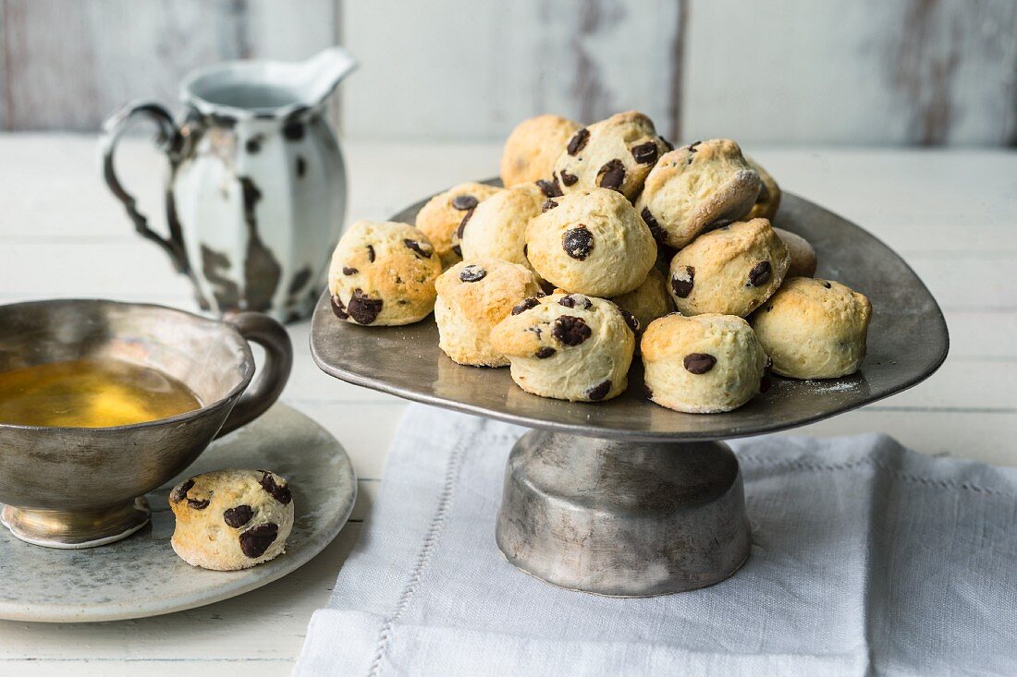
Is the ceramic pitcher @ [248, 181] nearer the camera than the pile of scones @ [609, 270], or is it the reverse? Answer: pile of scones
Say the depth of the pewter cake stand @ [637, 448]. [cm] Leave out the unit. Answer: 69.6
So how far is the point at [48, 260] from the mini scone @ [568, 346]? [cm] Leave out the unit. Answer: 51.1
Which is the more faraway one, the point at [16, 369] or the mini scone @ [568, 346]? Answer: point at [16, 369]
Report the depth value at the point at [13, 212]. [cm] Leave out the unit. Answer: 112.9
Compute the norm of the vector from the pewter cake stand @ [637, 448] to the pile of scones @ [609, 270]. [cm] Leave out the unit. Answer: 7.8
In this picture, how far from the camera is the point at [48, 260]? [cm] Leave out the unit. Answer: 105.4
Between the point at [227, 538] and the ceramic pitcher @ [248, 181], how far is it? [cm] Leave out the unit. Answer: 31.7
